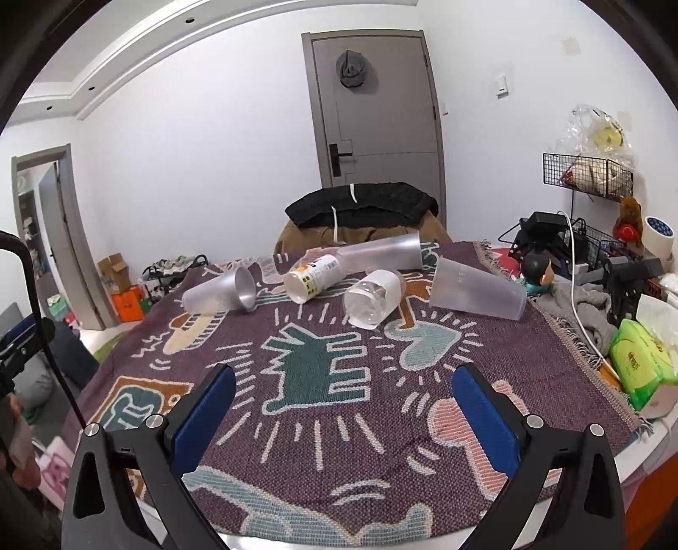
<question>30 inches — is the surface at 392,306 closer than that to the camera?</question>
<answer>Yes</answer>
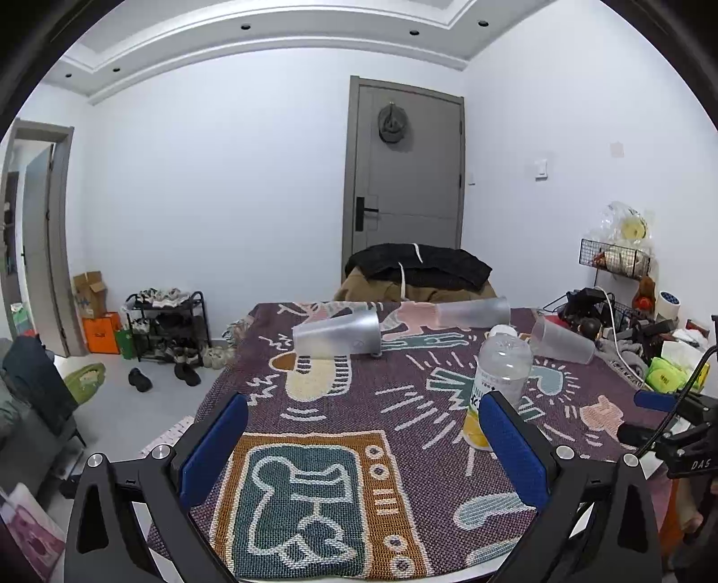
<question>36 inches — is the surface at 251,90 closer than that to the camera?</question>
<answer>No</answer>
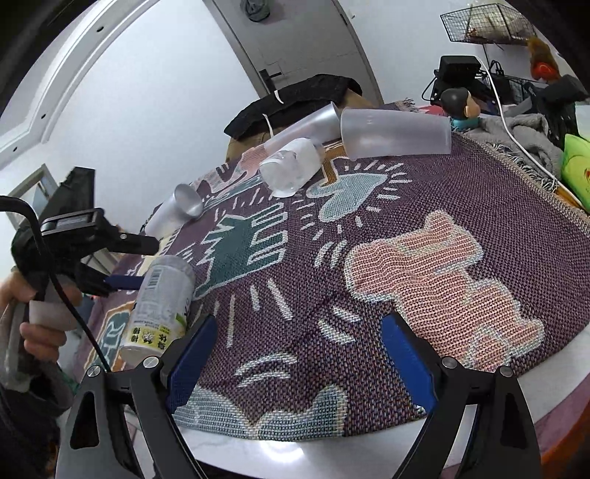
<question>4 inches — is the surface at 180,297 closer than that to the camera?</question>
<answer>No</answer>
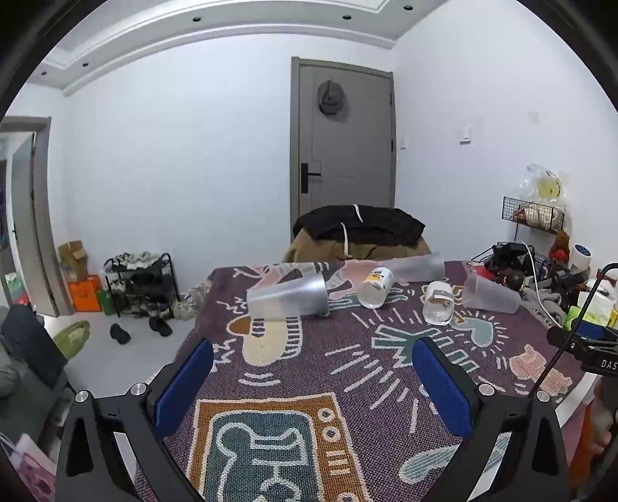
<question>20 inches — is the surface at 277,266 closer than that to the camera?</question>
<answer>No</answer>
